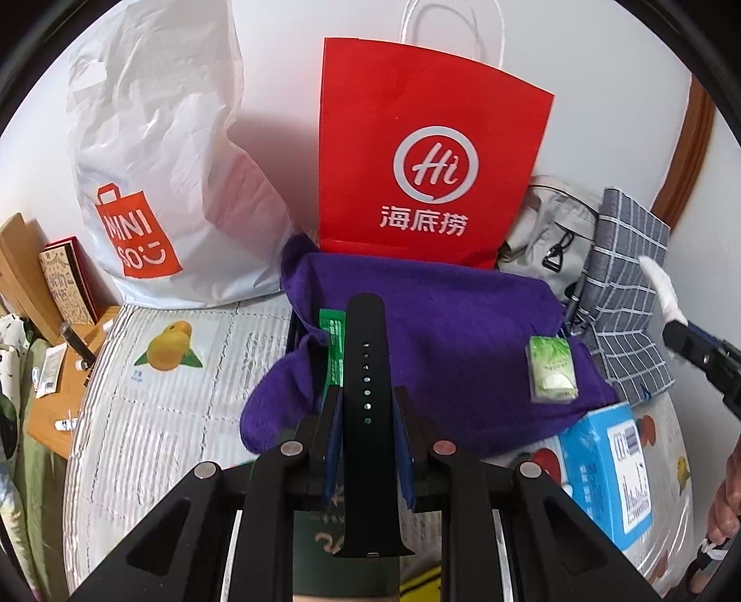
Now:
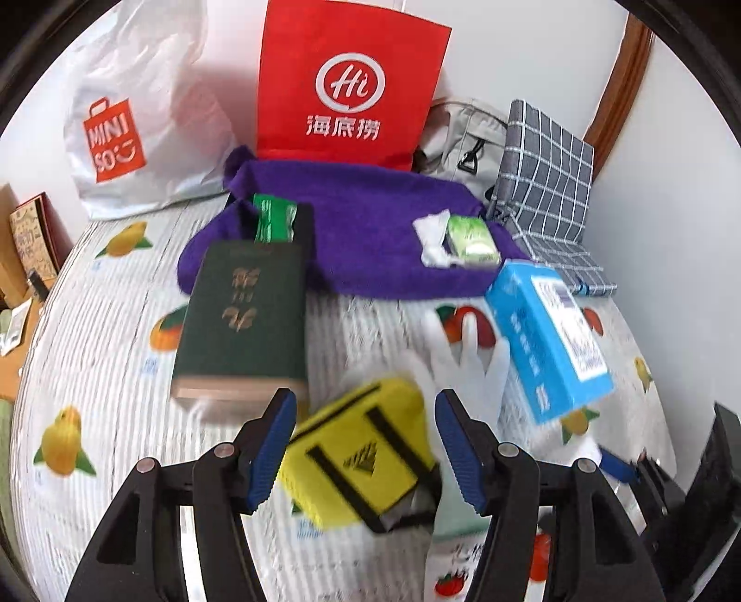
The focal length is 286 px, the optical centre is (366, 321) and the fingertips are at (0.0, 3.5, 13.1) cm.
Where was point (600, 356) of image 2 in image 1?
[648, 496]
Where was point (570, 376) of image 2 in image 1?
[618, 529]
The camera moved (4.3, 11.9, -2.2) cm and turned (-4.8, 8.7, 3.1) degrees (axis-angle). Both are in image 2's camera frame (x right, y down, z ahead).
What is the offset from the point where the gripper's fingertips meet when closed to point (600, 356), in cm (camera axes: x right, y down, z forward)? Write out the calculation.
In image 1: (648, 496)
Lens distortion: too large to triangulate
Depth ≈ 21.3 cm
Right of the camera ≈ 23.6 cm
Down from the camera ≈ 3.5 cm
From the fingertips = (right, down, depth) - fingertips = (23.6, 3.5, 21.3) - (0.0, 3.5, 13.1) = (23.6, 0.0, 8.2) cm
Would the fingertips close on that exact spot? no
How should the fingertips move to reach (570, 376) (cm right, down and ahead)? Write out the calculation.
In image 1: (618, 529)
Lens distortion: too large to triangulate
Depth ≈ 19.0 cm
Right of the camera ≈ 17.1 cm
Down from the camera ≈ 4.6 cm
From the fingertips = (right, down, depth) - fingertips = (17.1, 4.6, 19.0) - (0.0, 3.5, 13.1) = (17.1, 1.1, 5.9) cm
Would the fingertips close on that exact spot? no
